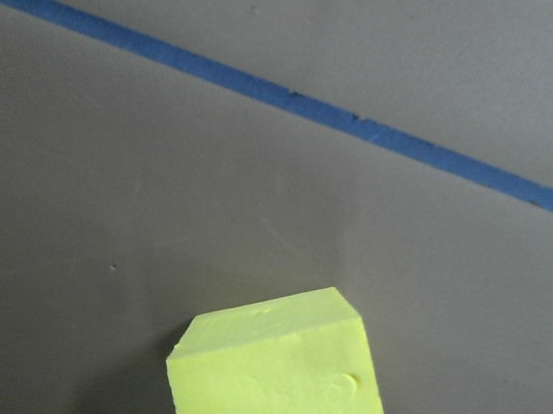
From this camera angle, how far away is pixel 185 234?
20.0cm

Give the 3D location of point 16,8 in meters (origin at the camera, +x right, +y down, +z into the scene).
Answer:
(-0.114, -0.088, 0.200)

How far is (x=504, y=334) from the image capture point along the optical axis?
0.665ft

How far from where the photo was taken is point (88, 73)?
20.0 cm

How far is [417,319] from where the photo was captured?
0.20 m

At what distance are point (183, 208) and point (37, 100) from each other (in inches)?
3.13

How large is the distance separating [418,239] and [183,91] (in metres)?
0.12

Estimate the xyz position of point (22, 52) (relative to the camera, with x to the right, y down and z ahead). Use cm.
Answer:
(-11.1, -6.8, 20.0)

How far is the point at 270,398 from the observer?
0.14m

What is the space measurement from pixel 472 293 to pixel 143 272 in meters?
0.14

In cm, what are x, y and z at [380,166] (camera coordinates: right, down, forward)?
(4.6, -1.8, 20.3)

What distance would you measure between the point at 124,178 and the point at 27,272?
58 mm

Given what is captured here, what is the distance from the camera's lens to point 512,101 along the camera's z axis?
0.20m

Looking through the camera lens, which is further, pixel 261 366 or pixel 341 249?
pixel 341 249

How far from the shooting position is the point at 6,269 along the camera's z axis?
19.8cm

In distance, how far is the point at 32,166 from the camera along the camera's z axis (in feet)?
0.65

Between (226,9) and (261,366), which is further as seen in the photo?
(226,9)

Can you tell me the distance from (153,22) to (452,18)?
133 mm

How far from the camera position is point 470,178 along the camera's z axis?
8.00 inches

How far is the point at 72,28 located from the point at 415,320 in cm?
19.8

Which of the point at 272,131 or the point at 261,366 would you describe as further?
the point at 272,131
